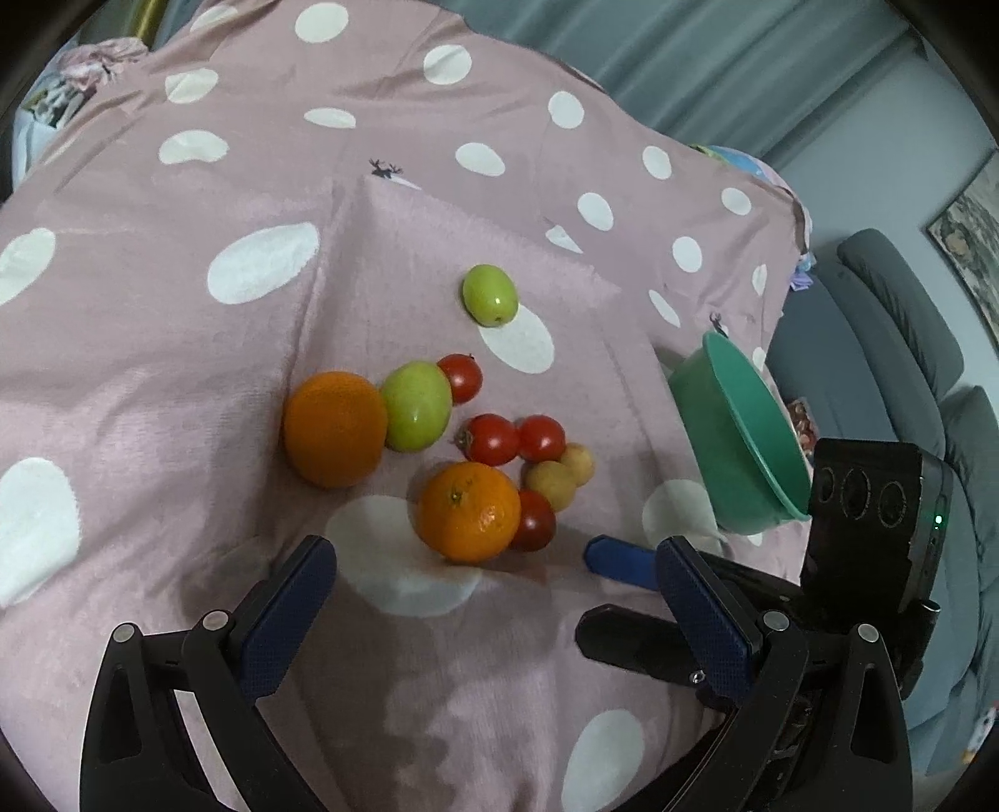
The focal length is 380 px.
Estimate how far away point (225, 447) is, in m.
0.114
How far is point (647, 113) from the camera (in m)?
0.786
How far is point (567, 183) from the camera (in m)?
0.487
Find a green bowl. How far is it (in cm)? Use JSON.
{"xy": [747, 449], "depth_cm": 23.5}
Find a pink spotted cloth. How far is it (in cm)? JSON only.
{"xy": [275, 204], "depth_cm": 19.7}
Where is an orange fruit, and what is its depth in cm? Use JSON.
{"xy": [334, 424], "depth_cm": 13.2}
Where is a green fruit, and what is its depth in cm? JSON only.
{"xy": [418, 390], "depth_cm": 16.8}
